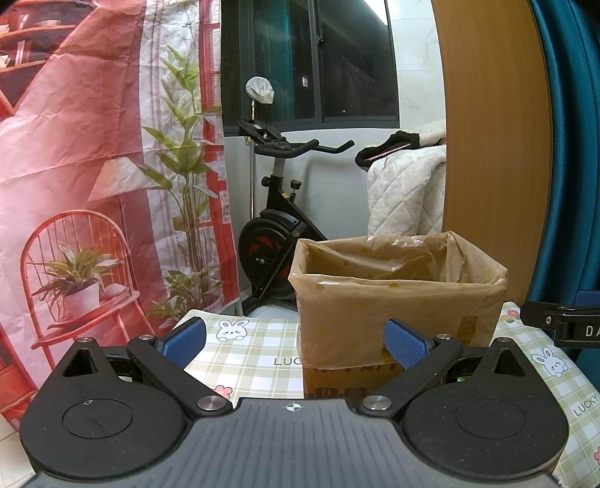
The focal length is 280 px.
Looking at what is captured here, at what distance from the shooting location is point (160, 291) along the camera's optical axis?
3.226 ft

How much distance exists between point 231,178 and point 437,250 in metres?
1.395

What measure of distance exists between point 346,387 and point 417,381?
358mm

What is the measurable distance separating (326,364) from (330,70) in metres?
1.644

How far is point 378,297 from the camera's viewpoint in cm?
31.9

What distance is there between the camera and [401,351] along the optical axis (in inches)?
4.50

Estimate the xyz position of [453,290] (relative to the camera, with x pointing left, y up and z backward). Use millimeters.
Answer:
(-197, -45, -307)

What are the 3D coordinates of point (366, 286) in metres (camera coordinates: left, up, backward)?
(-0.083, -0.039, -0.320)

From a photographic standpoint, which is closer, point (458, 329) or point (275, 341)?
point (458, 329)

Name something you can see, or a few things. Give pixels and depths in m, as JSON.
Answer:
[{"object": "green-and-cream checked tablecloth", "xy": [244, 357], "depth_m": 0.536}]

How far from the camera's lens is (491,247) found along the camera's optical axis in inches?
25.37

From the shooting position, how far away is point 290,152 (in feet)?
3.400

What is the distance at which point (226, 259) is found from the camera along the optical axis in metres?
1.256

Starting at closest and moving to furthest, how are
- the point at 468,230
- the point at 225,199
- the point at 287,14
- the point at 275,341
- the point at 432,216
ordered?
the point at 275,341, the point at 468,230, the point at 432,216, the point at 225,199, the point at 287,14

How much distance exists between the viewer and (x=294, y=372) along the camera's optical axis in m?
0.492

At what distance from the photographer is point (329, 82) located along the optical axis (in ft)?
4.757

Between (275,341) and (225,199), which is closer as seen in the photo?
(275,341)

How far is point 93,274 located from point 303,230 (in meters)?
0.954
